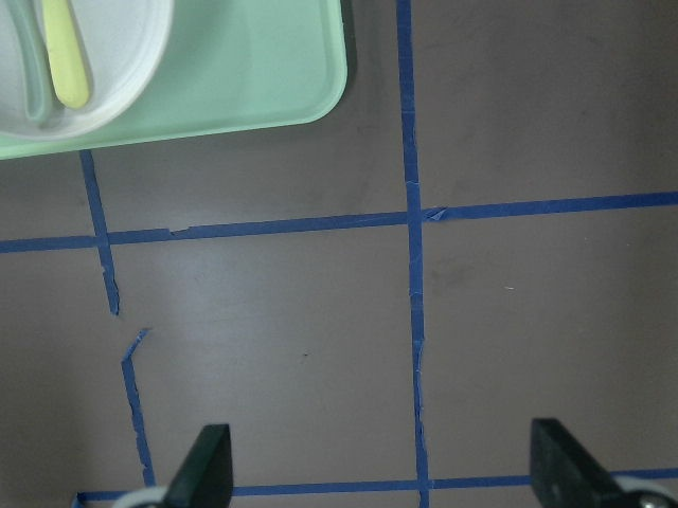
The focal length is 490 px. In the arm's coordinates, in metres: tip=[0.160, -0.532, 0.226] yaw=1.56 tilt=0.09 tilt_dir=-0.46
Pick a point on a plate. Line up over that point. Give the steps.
Plate: at (123, 32)
Where the gripper would land: (369, 275)
Gap right in the image: about -0.171 m
Gap up in the image: about 0.182 m
Image right, in the arm's axes = (cos(yaw), sin(yaw)) = (cos(1.56), sin(1.56)) = (0.011, 1.000)
Image up, in the arm's axes = (-sin(yaw), cos(yaw)) = (-1.000, 0.011)
Move = gap right * image right + gap up * image up = -0.171 * (0.011, 1.000) + 0.182 * (-1.000, 0.011) = (-0.184, -0.169) m
Target = tip + move = (0.160, -0.532) + (-0.184, -0.169) = (-0.024, -0.701) m
Length of the move = sqrt((-0.184)^2 + (-0.169)^2) = 0.250 m
Already lined up (within 0.02 m)? 0.250 >= 0.02, so no
